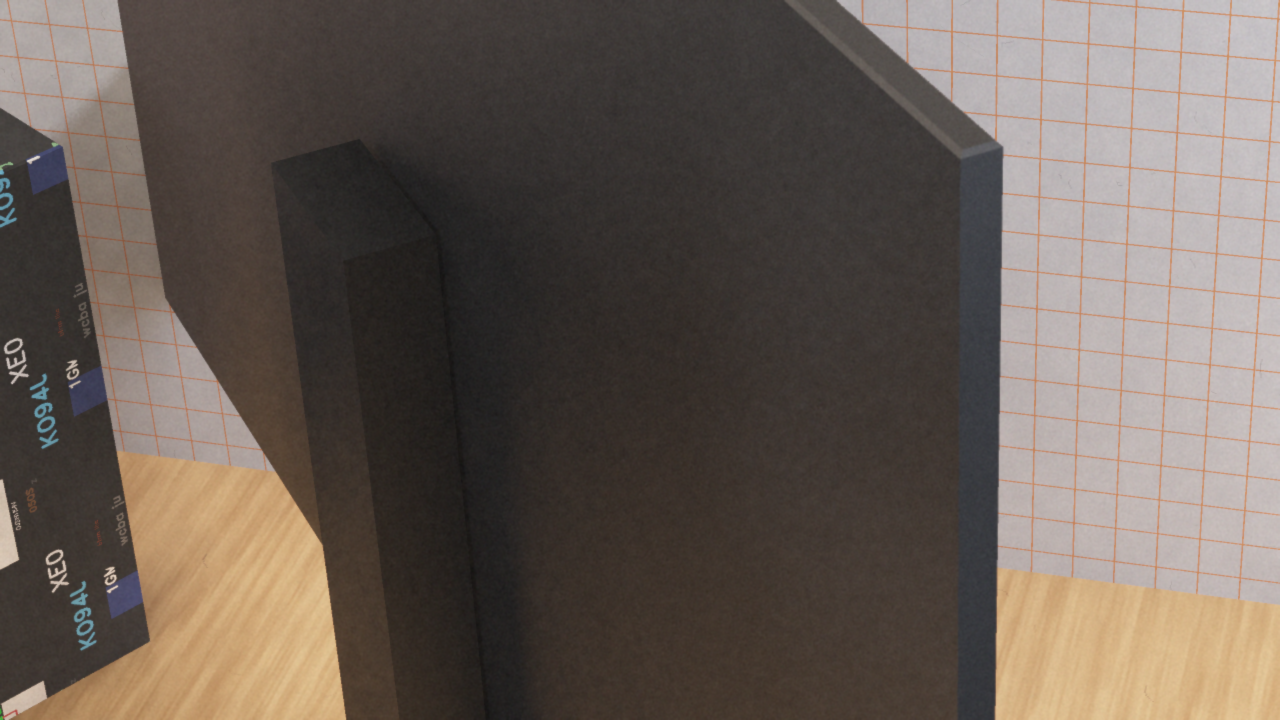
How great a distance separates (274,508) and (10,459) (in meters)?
0.16

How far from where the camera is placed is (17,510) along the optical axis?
1.06m

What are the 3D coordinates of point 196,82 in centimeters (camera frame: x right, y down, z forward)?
(-14.1, -8.8, 102.1)

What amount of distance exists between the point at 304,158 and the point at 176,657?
0.33m

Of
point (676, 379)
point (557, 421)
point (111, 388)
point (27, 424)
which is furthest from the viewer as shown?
point (111, 388)

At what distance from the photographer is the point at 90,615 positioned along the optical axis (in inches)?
43.38

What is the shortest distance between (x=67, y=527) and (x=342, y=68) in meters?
0.28

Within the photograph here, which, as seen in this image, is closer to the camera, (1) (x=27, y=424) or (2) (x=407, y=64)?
(2) (x=407, y=64)

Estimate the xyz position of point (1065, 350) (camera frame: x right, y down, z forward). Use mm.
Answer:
(143, -3, 1078)

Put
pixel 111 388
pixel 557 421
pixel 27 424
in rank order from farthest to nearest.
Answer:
pixel 111 388
pixel 27 424
pixel 557 421

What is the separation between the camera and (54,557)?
1.08 metres

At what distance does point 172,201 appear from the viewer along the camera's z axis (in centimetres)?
110.8

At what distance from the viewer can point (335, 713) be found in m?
1.09

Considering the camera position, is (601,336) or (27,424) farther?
(27,424)

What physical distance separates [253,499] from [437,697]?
32.1 cm

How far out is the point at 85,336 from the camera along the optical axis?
3.447 feet

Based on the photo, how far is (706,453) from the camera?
67.2 cm

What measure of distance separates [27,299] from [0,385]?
0.03m

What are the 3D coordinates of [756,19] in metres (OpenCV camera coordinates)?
(0.021, -0.062, 0.581)

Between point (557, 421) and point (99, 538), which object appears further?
point (99, 538)

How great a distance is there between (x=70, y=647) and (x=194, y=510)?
0.10 metres

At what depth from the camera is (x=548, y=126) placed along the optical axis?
708 mm

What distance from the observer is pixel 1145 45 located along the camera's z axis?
3.299ft
